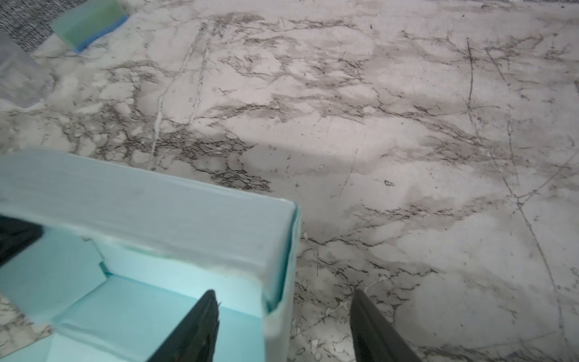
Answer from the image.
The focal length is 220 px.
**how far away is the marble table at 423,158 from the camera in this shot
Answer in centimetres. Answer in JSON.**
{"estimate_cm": 21.3}

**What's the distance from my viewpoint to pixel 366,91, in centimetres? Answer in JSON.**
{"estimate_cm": 25.6}

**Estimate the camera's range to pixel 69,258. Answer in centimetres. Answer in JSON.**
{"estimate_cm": 14.1}

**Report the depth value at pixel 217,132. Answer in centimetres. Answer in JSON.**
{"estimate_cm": 26.2}

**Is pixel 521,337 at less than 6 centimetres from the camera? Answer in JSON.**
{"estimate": false}

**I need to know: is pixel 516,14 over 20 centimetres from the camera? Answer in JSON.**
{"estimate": true}

